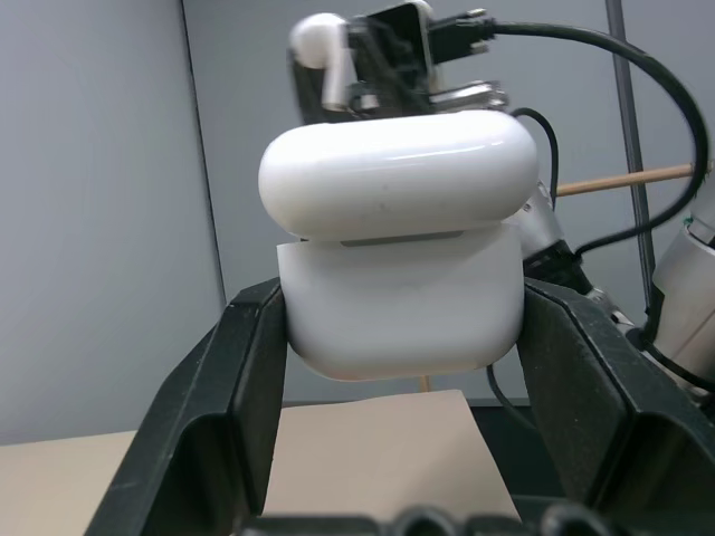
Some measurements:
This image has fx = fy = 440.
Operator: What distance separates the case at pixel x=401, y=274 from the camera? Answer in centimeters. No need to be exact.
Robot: 9
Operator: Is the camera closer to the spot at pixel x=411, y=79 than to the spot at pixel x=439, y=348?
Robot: no
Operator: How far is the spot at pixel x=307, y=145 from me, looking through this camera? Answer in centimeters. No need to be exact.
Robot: 7
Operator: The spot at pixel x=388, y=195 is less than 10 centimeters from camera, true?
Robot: yes
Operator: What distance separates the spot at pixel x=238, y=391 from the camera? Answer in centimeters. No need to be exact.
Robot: 6
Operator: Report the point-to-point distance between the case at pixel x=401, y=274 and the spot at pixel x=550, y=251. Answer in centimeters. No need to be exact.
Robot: 24
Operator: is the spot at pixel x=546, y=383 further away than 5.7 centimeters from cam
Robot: yes
